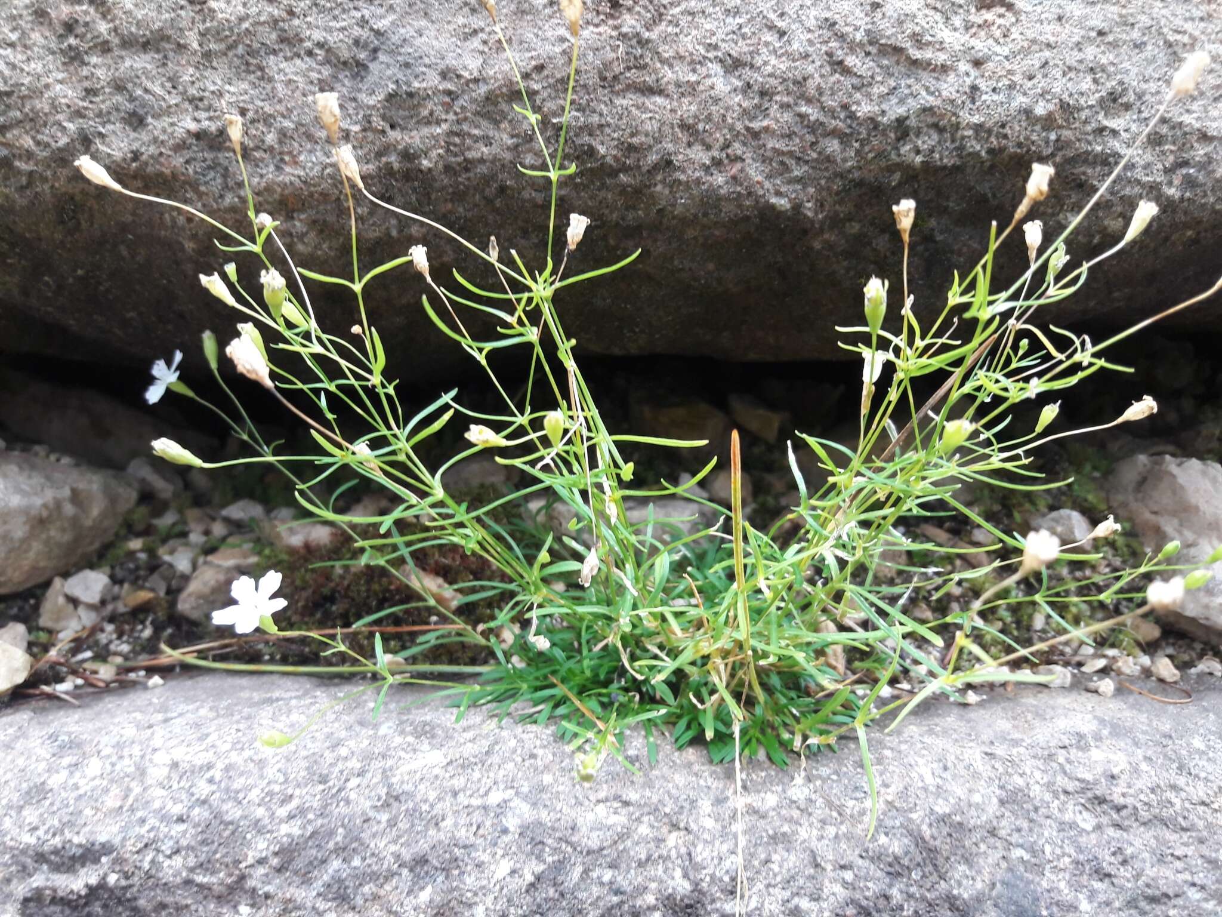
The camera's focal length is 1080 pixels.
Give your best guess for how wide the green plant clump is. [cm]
about 19.2 centimeters
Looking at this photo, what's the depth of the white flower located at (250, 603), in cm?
about 17.2 centimeters
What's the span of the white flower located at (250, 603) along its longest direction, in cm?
about 1.2 centimeters
